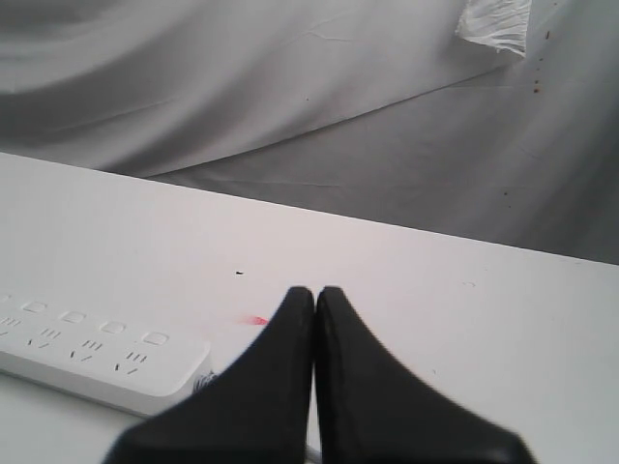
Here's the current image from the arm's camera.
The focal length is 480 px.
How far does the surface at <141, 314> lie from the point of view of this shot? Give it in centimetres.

47.8 centimetres

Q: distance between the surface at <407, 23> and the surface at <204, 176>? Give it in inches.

25.9 inches

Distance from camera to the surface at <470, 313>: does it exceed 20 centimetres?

Yes

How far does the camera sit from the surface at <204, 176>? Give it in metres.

1.314 metres

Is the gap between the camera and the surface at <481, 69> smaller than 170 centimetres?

Yes

